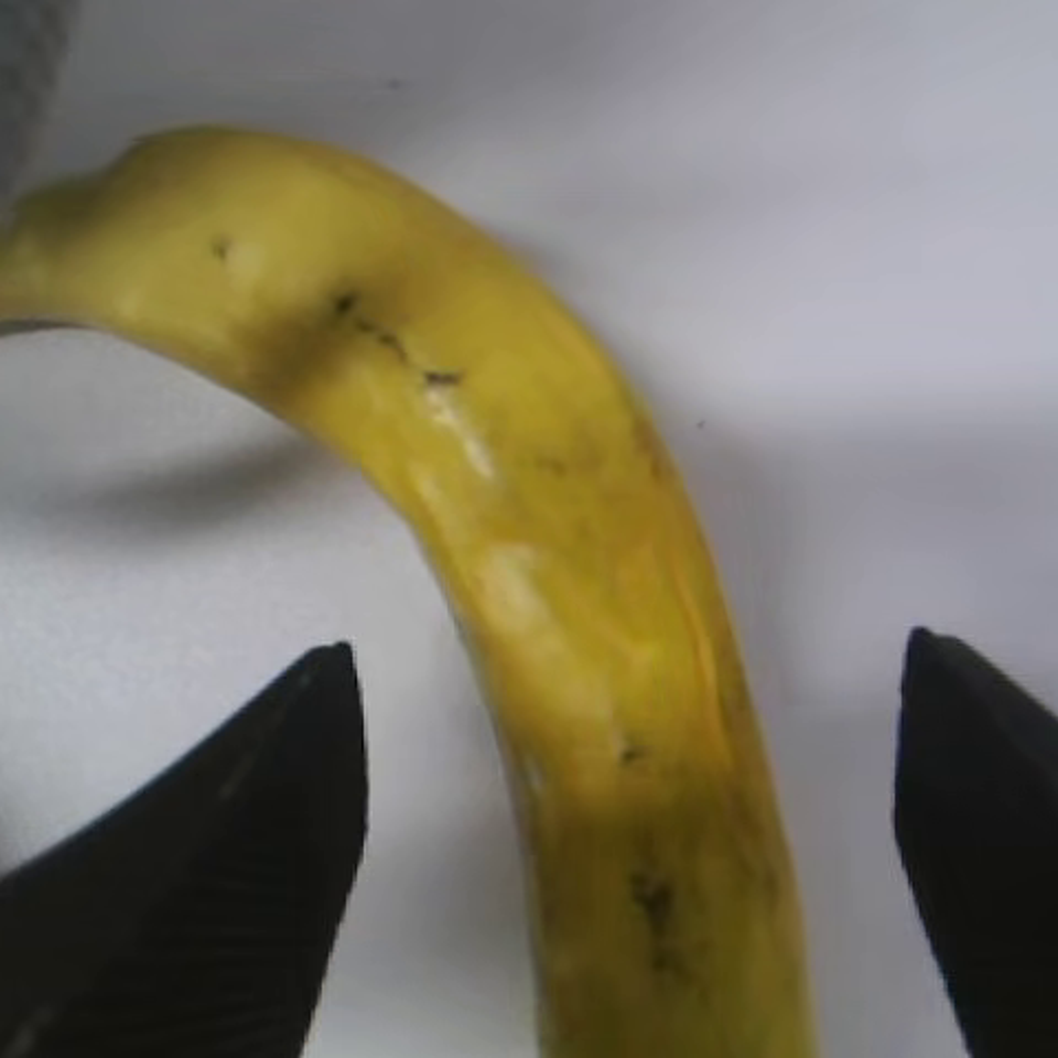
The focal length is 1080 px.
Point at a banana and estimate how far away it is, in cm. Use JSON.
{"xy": [598, 664], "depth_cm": 12.8}
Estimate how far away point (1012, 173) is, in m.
0.19
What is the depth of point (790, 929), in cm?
13.3
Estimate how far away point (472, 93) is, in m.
0.17
